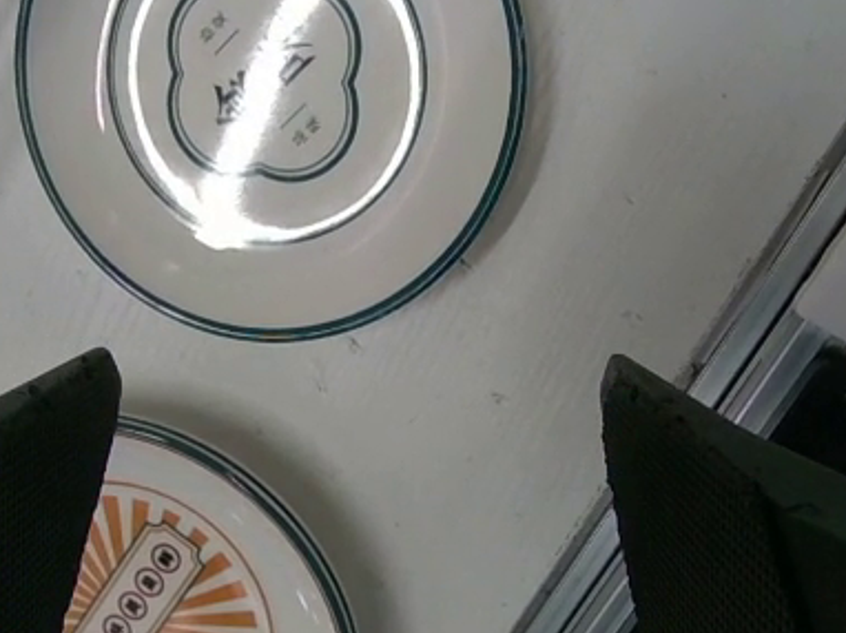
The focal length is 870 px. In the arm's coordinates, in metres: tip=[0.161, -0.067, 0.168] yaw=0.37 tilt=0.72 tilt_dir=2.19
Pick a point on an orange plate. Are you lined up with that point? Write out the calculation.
Orange plate: at (182, 623)
Spot straight below the gripper: (471, 244)
Error right in the picture ~ -0.115 m
Error up in the picture ~ -0.160 m
Picture right, in the arm's axes = (cos(yaw), sin(yaw)) = (cos(0.37), sin(0.37)) = (0.932, 0.362)
Picture up, in the arm's axes = (-sin(yaw), cos(yaw)) = (-0.362, 0.932)
Move = error right * picture right + error up * picture up = -0.115 * (0.932, 0.362) + (-0.160) * (-0.362, 0.932) = (-0.049, -0.191) m
Goal = tip + move = (0.161, -0.067) + (-0.049, -0.191) = (0.112, -0.258) m
Distance to move = sqrt((-0.049)**2 + (-0.191)**2) = 0.197 m
Lined up (within 0.02 m)? 0.197 >= 0.02, so no
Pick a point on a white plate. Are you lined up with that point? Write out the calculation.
White plate: at (271, 67)
Spot straight below the gripper: (471, 244)
Error right in the picture ~ -0.074 m
Error up in the picture ~ 0.059 m
Picture right, in the arm's axes = (cos(yaw), sin(yaw)) = (cos(0.37), sin(0.37)) = (0.932, 0.362)
Picture up, in the arm's axes = (-sin(yaw), cos(yaw)) = (-0.362, 0.932)
Move = error right * picture right + error up * picture up = -0.074 * (0.932, 0.362) + 0.059 * (-0.362, 0.932) = (-0.090, 0.028) m
Goal = tip + move = (0.161, -0.067) + (-0.090, 0.028) = (0.071, -0.039) m
Distance to move = sqrt((-0.090)**2 + 0.028**2) = 0.094 m
Lined up (within 0.02 m)? 0.094 >= 0.02, so no
